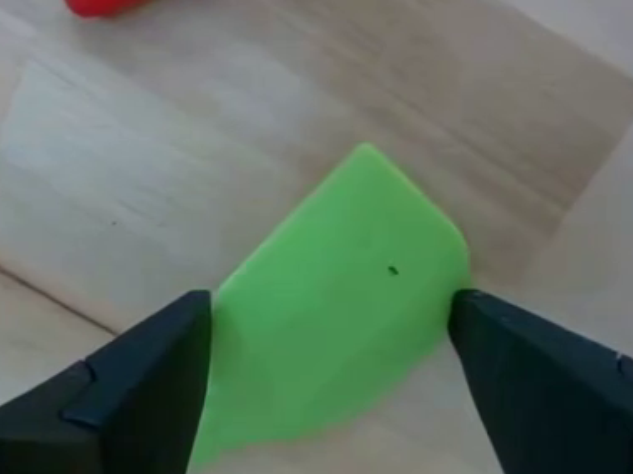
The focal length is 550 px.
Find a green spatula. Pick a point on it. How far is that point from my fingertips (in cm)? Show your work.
Where the fingertips would meet: at (349, 316), depth ≈ 10.9 cm
Green spatula: at (330, 303), depth ≈ 10.2 cm
Forward = object depth - fingertip depth = 10.2 - 10.9 = -0.7 cm
Right of the fingertips ≈ -0.4 cm
Down from the fingertips ≈ -0.3 cm
Total distance = √(forward² + right² + down²) = √((-0.7)² + (-0.4)² + (-0.3)²) = 0.9 cm
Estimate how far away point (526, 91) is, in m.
0.090
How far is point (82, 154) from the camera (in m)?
0.098
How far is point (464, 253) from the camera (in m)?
0.098
